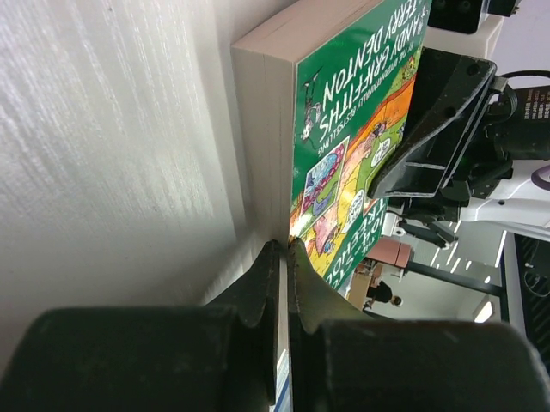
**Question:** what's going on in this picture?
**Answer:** a gripper camera looks closely at a thick paperback with a cartoon cover against a pale surface, with another robot arm and a room in the background.

**Question:** From where the camera stands, is pixel (214,124) or the green book near (344,129) closer?
**Answer:** pixel (214,124)

**Question:** At what distance from the camera does pixel (240,105) appear?
**Answer:** 107 millimetres

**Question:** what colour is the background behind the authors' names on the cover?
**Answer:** dark green

**Question:** Compute the norm of the vector from pixel (149,112) to the green book near (344,129).
**Answer:** 91 millimetres

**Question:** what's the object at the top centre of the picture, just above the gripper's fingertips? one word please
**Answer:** book

**Question:** From the camera, how far is pixel (123,145)?
**Answer:** 64 millimetres

